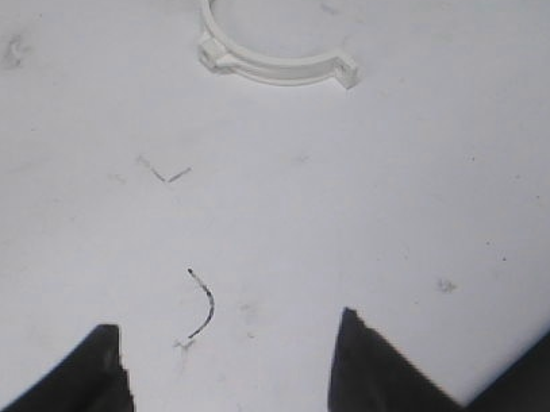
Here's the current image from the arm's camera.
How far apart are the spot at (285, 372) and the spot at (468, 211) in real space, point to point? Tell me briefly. The spot at (285, 372) and the spot at (468, 211) sit about 156 millimetres from each other.
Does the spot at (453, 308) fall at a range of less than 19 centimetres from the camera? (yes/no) no
